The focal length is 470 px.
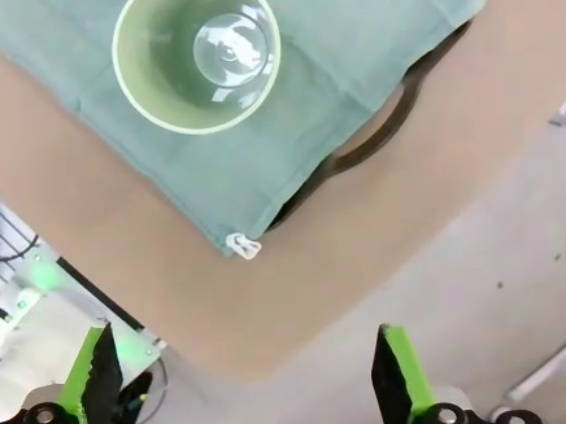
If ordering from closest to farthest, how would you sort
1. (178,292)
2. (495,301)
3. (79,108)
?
(79,108), (178,292), (495,301)

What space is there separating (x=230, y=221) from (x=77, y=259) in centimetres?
17.5

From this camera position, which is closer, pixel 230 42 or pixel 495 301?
pixel 230 42

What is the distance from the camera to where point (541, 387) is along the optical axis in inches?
62.52

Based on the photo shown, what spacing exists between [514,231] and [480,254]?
0.133 m

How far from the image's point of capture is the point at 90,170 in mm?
418

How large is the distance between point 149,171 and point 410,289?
3.889ft

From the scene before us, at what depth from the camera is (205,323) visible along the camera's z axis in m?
0.472

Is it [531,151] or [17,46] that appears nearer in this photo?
[17,46]

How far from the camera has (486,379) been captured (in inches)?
61.52

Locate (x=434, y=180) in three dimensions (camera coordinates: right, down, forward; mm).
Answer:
(138, -28, 415)

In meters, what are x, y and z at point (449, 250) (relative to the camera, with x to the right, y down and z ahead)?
(0.517, 0.119, 1.395)

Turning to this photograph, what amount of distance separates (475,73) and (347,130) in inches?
5.09

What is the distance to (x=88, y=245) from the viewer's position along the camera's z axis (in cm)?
44.5

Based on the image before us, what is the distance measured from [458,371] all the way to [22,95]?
160.6 cm

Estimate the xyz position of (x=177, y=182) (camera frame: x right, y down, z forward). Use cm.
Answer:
(-9.4, -2.7, 41.4)

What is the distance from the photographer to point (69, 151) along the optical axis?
1.352ft

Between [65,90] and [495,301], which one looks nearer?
[65,90]

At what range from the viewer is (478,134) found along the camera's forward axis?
40.0 centimetres

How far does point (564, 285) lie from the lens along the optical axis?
1436 mm

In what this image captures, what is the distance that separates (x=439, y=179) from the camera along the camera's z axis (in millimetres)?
415

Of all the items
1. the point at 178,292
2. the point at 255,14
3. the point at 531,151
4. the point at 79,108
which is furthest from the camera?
the point at 531,151

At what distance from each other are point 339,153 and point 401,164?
0.190 ft
